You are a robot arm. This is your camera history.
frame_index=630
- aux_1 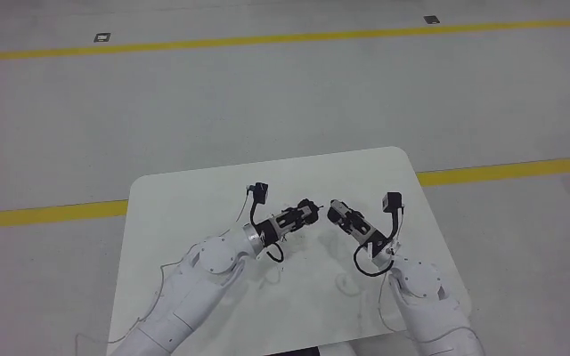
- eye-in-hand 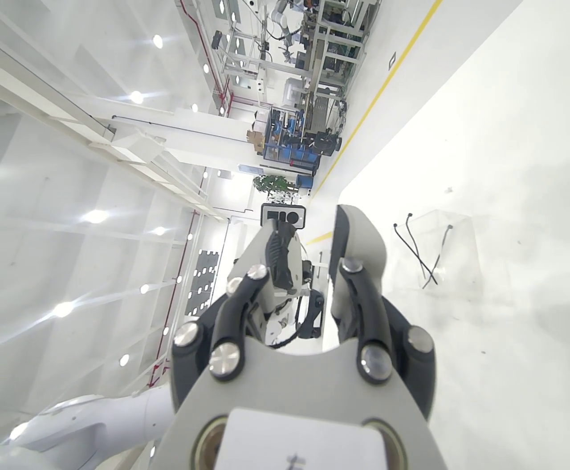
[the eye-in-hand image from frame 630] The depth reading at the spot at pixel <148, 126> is 4.51 meters.
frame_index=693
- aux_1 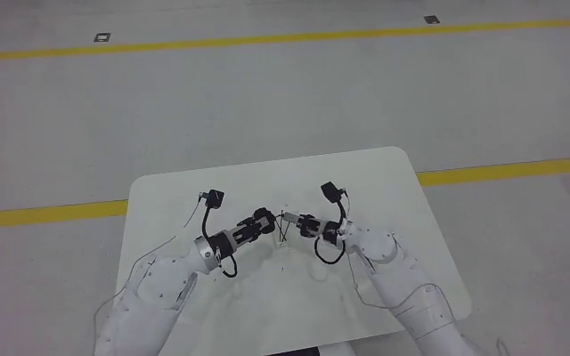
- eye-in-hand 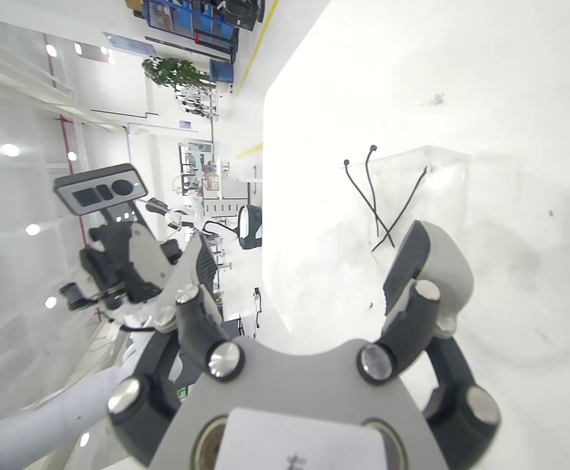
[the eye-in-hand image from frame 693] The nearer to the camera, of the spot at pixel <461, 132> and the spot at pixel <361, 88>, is the spot at pixel <461, 132>.
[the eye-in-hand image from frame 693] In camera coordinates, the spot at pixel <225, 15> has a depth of 2.84 meters.
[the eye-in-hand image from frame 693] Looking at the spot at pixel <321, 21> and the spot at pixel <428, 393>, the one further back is the spot at pixel <321, 21>.
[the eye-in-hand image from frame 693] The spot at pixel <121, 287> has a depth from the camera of 0.14 meters.
